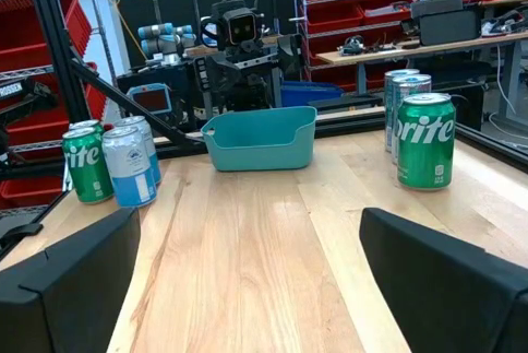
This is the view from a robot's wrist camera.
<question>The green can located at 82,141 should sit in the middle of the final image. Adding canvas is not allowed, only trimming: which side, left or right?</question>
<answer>right</answer>
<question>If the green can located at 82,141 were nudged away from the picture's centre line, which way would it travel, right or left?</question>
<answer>left</answer>
